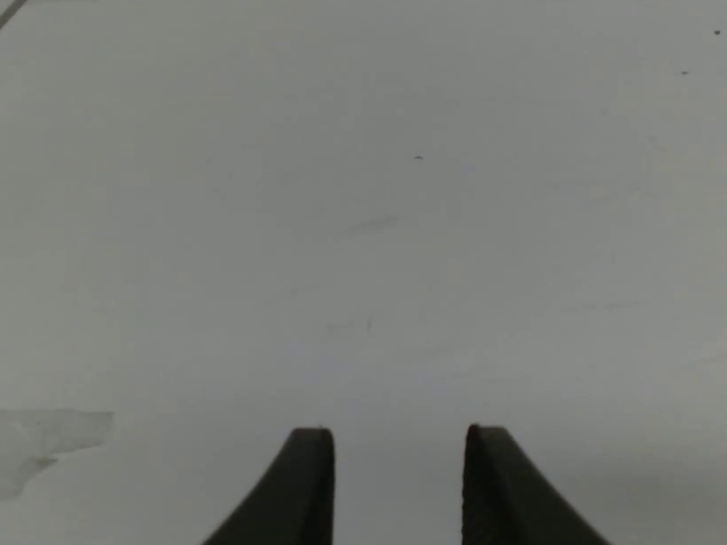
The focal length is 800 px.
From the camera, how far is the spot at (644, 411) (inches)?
Approx. 10.2 in
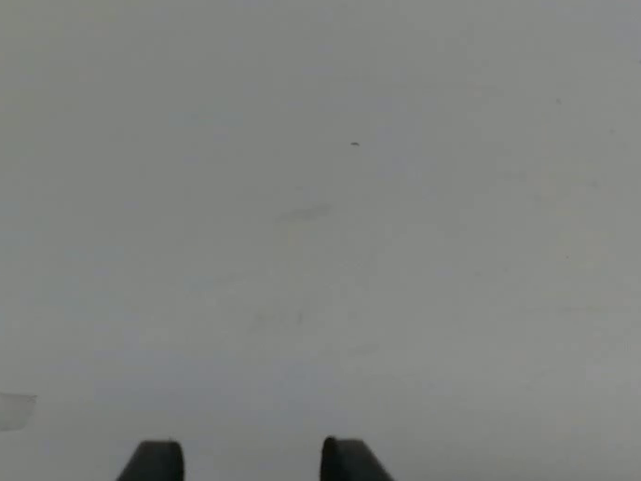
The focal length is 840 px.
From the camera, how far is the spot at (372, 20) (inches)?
Approx. 16.8 in
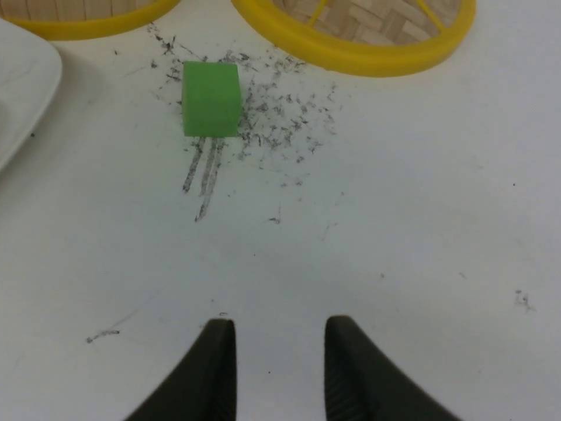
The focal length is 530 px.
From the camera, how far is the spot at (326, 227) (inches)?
Approx. 13.1 in
